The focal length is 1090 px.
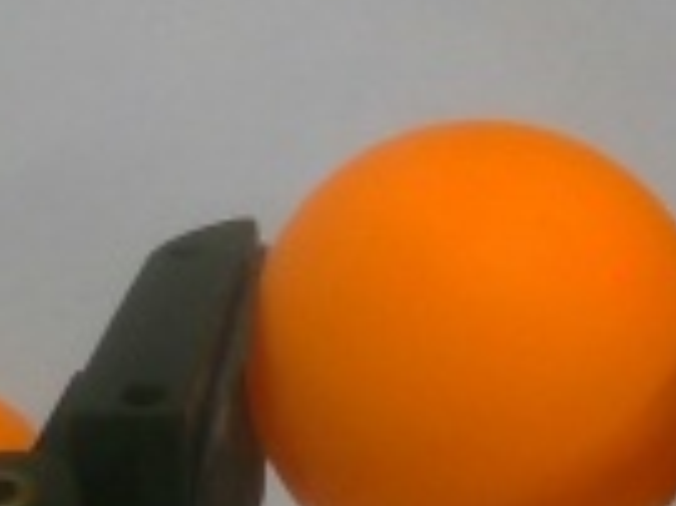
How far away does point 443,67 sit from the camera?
0.296 meters

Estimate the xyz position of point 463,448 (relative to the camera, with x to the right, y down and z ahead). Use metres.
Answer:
(0.008, 0.013, 0.070)

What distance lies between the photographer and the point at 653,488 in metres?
0.076

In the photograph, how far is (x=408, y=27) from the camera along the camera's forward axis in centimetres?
30.0

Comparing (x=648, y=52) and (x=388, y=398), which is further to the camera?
(x=648, y=52)

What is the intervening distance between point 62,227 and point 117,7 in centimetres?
7.0

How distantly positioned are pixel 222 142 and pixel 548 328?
0.198 meters

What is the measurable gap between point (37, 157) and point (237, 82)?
0.055 meters

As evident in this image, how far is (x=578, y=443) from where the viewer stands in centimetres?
7.1

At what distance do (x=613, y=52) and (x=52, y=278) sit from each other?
7.02 inches

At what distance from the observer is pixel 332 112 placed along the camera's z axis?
0.276 meters

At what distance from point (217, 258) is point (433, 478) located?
0.031m

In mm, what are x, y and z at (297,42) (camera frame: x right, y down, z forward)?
(-10, -55, 286)

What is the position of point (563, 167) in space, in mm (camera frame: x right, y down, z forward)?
(16, -6, 77)

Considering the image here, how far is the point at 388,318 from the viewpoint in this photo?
2.82 inches

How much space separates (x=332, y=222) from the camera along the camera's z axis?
0.077 m

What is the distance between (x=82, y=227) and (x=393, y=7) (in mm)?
115

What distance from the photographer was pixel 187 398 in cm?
7.2

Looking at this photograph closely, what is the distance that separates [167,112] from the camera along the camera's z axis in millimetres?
262
